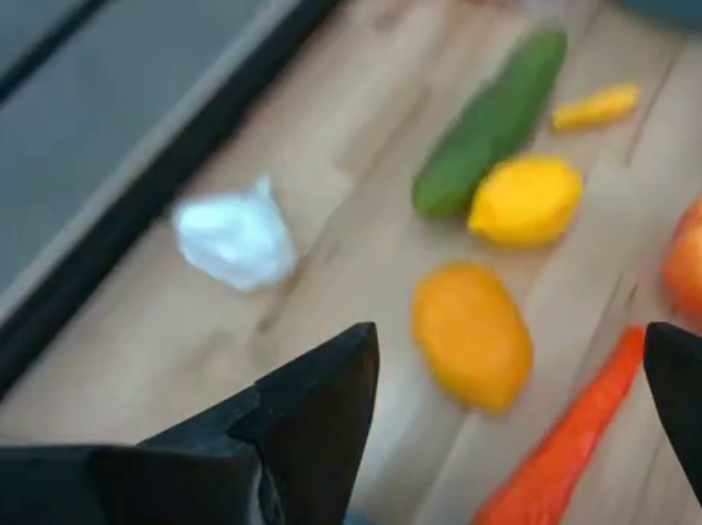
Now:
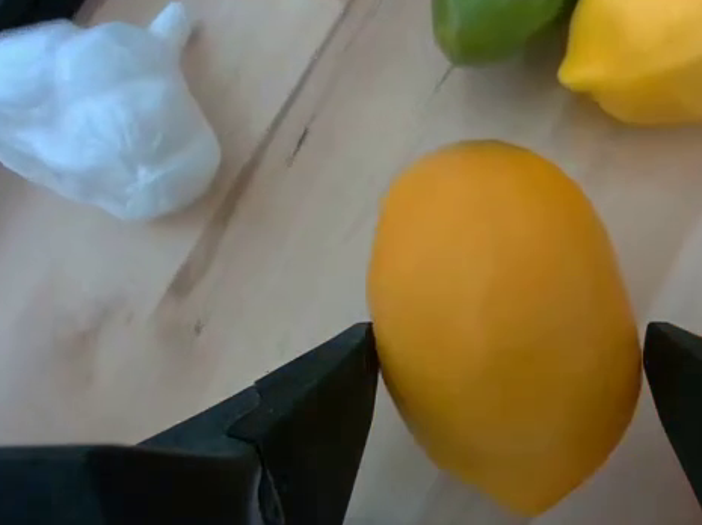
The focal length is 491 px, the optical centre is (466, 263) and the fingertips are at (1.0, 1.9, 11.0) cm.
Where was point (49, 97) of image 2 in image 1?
[234, 228]
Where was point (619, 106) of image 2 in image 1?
[495, 239]
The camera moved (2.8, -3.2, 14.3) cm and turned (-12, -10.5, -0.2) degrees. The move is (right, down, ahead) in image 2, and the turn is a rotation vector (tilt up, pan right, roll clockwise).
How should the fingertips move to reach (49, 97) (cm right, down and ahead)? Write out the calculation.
Same point in image 1: (234, 228)
Lens distortion: small
With the camera's turn undone = (234, 228) rotated by (12, 10.5, 0.2) degrees = (331, 127)
Disparity in x = 331 - 49 = 282 px
Pixels from centre = 331 - 466 = -135 px
Depth = (focal length · move right - pixels from centre · move ahead) / disparity = (491 · 2.8 - (-135) · 14.3) / 282 = (1374.8 - (-1930.5)) / 282 = 3305.3 / 282 = 11.7 cm
Right of the camera ≈ -10.1 cm
Down from the camera ≈ -4.0 cm
From the fingertips = (right, down, depth) - fingertips = (-10.1, -4.0, 11.7) - (1.0, 1.9, 11.0) = (-11.1, -5.9, 0.7) cm
If I closed now, would that point be between the fingertips? no
